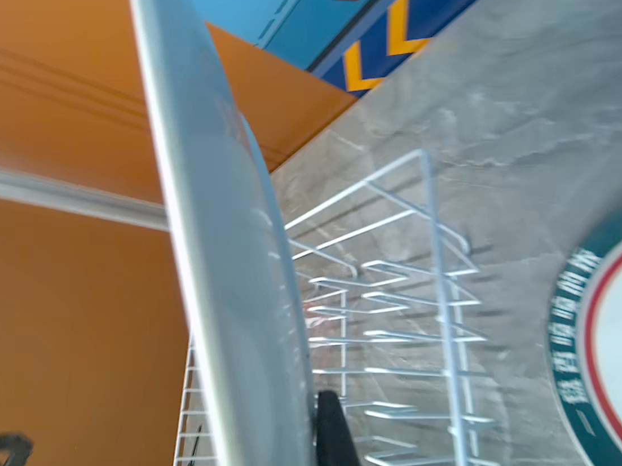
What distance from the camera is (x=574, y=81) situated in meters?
0.279

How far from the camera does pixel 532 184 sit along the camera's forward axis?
29.5cm

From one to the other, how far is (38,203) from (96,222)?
119 millimetres

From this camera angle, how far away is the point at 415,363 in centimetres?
36.6

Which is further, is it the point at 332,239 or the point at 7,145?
the point at 7,145

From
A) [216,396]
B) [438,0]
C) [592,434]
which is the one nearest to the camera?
[216,396]

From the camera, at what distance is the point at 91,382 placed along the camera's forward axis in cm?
81.7

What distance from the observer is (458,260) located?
13.46 inches

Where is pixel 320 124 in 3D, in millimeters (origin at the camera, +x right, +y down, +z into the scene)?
(15, -170, 614)

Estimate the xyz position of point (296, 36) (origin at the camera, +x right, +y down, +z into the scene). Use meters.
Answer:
(-0.018, -0.229, 0.451)

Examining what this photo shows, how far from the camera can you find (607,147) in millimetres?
255

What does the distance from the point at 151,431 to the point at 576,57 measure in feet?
3.112

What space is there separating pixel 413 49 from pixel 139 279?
2.497 feet

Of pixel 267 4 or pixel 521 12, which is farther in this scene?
pixel 267 4

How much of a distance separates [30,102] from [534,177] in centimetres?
70.0

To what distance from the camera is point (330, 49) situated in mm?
467

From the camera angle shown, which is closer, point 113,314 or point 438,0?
point 438,0

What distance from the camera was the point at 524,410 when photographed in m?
0.278

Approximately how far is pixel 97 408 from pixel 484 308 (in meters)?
0.812

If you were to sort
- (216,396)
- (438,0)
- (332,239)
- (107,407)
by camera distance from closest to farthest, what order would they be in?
(216,396)
(438,0)
(332,239)
(107,407)

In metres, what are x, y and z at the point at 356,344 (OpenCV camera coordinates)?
(0.050, 0.114, 0.437)

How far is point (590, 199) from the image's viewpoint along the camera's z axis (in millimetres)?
259

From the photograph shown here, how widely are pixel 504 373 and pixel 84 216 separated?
888 mm
